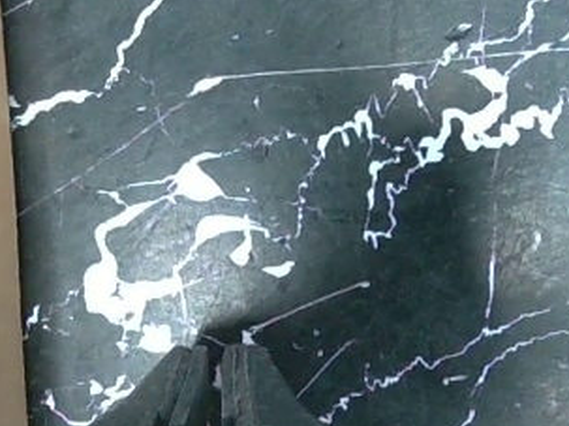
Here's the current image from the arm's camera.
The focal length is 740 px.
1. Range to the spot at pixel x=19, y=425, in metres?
Relative to the camera, the spot at pixel x=19, y=425 sits at a depth of 0.157 m.
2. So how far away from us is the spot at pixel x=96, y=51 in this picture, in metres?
From where the picture was taken, the spot at pixel x=96, y=51 is about 0.153 m away.
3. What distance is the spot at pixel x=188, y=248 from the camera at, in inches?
From the lens, the spot at pixel x=188, y=248 is about 6.0 in away.
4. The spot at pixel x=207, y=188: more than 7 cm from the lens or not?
Yes.
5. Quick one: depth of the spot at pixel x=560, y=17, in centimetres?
Measured from the camera, the spot at pixel x=560, y=17 is 13.7 cm away.
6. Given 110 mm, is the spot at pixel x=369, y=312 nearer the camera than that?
No.
